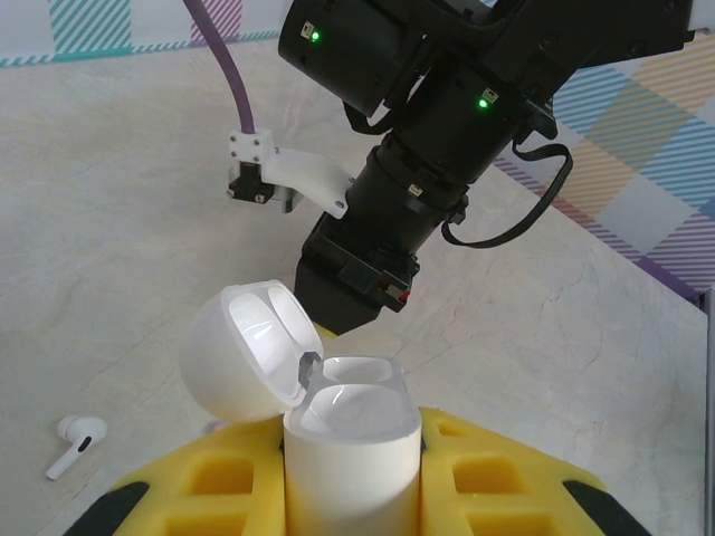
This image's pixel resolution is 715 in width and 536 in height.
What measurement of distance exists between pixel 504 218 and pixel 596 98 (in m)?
0.223

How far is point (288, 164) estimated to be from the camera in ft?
0.843

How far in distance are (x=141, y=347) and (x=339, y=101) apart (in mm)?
438

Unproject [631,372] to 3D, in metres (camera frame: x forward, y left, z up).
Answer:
(0.424, -0.274, -0.100)

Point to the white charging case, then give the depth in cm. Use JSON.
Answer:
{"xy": [352, 447], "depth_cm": 5.7}

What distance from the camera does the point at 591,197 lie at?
0.639 metres

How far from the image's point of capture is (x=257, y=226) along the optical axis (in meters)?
0.384

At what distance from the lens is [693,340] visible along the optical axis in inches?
19.66

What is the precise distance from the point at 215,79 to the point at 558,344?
0.480m

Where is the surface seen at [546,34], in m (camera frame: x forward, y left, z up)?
(0.167, -0.075, 0.090)

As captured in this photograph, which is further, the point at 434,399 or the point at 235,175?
the point at 434,399

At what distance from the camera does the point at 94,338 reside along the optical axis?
0.270 metres

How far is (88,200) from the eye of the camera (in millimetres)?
340

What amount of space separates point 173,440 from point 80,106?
33.6cm

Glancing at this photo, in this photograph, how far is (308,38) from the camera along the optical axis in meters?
0.204

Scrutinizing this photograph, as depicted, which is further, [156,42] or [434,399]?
[156,42]

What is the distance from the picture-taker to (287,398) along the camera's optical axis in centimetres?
6.4

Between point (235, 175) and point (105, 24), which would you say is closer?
point (235, 175)
